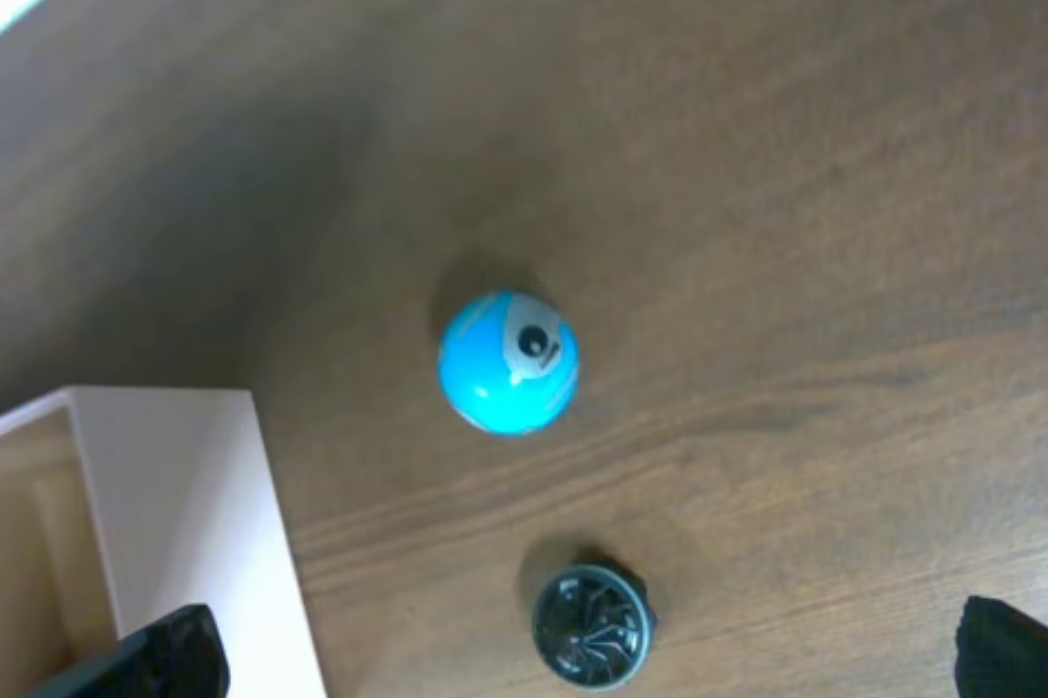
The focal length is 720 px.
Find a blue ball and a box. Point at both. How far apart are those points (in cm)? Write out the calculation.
Blue ball: at (506, 364), depth ≈ 28.4 cm
Box: at (38, 537), depth ≈ 44.3 cm
Gap across the image ≈ 32.3 cm
Depth gap = 44.3 - 28.4 = 15.9 cm
Total distance = √(gap across the image² + depth gap²) = √(32.3² + 15.9²) = 36.0 cm
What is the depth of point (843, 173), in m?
0.296
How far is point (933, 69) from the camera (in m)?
0.285
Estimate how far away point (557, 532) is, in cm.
33.4
